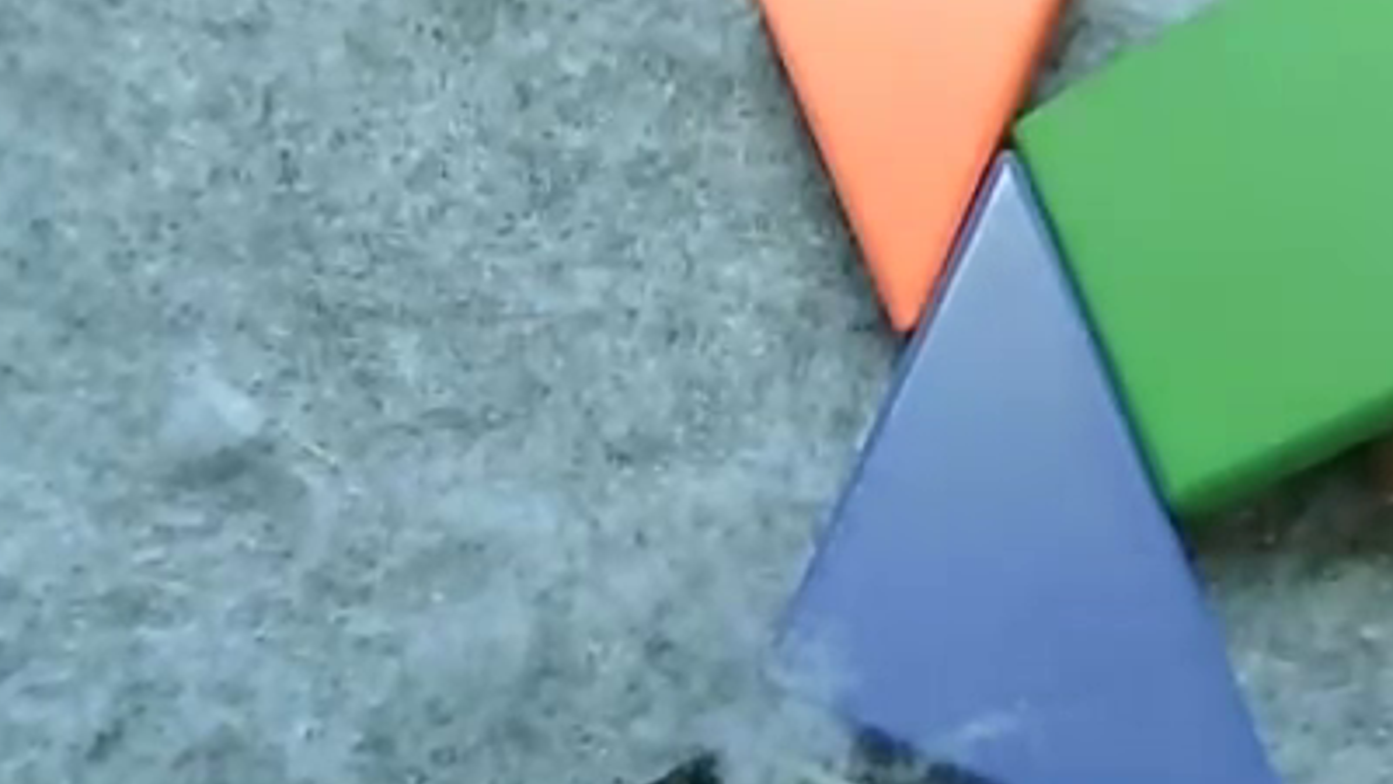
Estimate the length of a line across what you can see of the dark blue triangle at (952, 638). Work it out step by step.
Real size ≈ 3.0 cm
Edges: (820, 696), (1177, 540)
Size in pixels = √((1177 - 820)² + (696 - 540)²) = 390 px
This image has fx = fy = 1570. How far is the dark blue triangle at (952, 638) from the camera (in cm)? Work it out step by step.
Distance = focal length × real size / size in pixels = 1570 × 3.0 / 390 = 12.1 cm
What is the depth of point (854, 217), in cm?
12.6
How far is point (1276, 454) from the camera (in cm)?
11.7
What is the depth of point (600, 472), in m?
0.135
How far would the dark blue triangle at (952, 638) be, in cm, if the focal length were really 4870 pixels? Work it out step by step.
Distance = focal length × real size / size in pixels = 4870 × 3.0 / 390 = 37.5 cm
